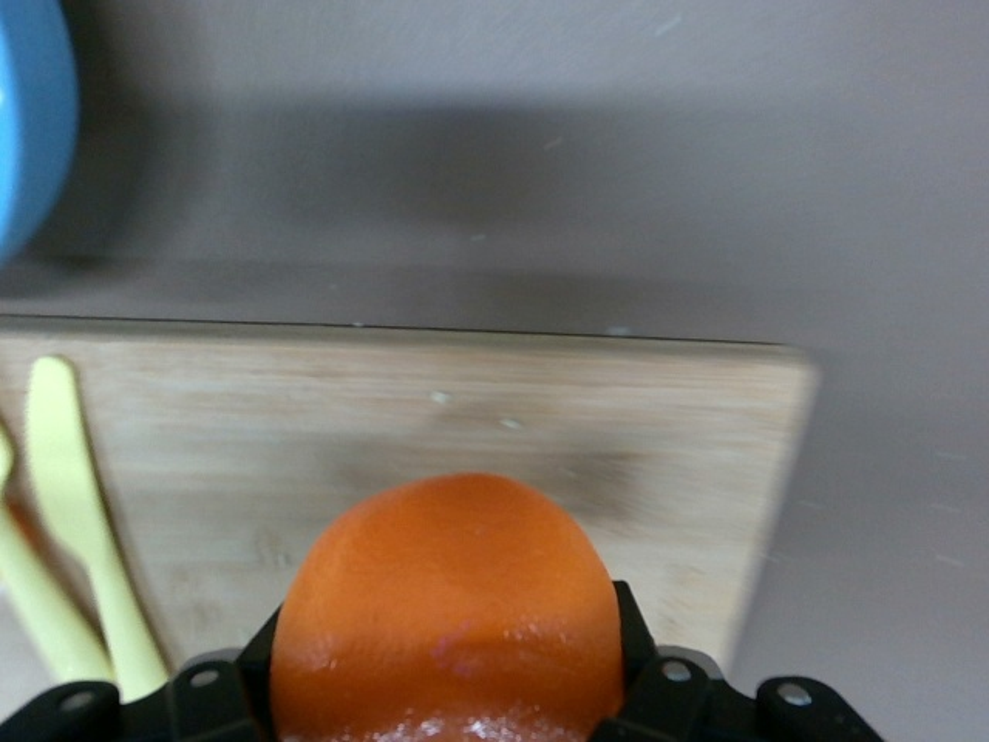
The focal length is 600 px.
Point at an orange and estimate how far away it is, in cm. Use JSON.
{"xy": [452, 609], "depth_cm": 10.9}
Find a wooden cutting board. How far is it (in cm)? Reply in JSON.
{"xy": [238, 436], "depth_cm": 19.5}
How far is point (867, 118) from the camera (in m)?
0.165
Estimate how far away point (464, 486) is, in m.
0.134
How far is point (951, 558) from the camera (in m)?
0.239
